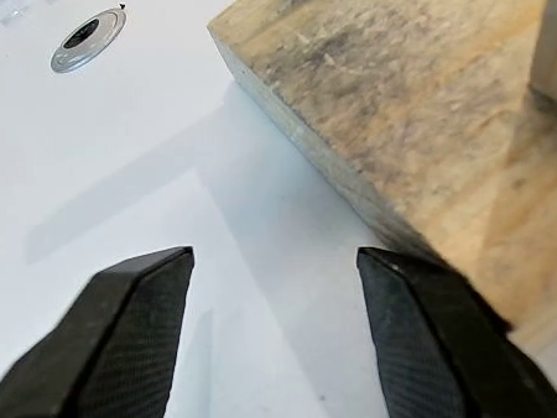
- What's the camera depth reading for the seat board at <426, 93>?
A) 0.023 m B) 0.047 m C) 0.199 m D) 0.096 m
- D) 0.096 m
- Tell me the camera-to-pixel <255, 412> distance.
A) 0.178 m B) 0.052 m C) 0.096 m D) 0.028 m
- C) 0.096 m
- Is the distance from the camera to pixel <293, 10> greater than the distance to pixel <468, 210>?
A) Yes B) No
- A) Yes
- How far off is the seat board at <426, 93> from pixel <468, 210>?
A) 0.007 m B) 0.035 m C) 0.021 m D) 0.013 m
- B) 0.035 m
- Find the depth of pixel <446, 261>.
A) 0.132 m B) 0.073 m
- B) 0.073 m
